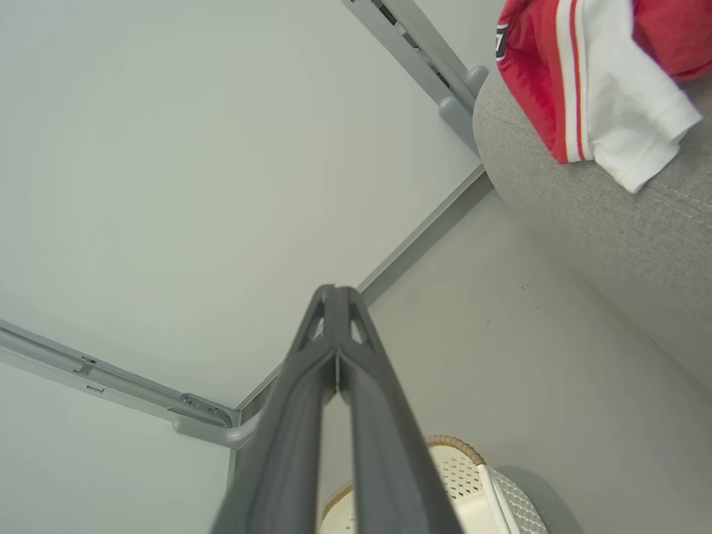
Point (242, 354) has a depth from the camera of 92.2 centimetres.
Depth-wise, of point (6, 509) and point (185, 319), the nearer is point (6, 509).
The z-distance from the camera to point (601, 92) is 22.5 centimetres.
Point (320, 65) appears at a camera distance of 58.8 centimetres.
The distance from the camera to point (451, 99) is 64.3 centimetres.
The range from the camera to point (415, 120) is 65.8 centimetres.
